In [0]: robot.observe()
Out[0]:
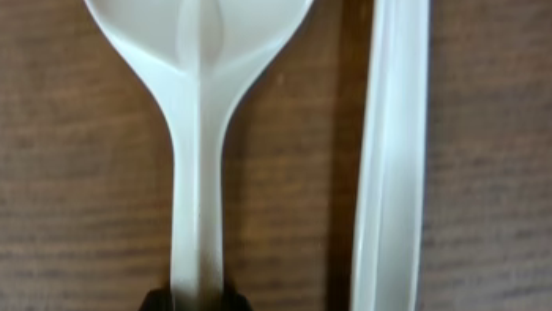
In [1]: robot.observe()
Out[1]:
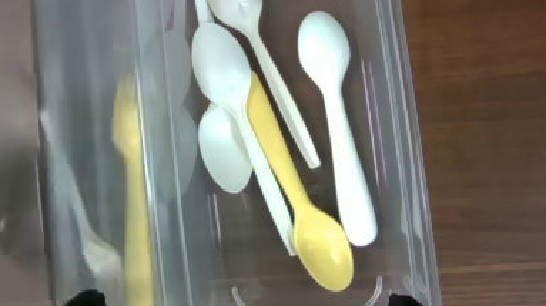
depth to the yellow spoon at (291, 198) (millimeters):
305
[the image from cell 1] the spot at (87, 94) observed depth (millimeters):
337
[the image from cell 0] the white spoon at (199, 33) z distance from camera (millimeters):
80
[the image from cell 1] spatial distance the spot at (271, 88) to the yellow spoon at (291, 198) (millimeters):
74
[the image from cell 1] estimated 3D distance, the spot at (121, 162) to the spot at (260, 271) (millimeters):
126
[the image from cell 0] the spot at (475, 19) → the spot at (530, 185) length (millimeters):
31
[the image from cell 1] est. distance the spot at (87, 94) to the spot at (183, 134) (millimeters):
81
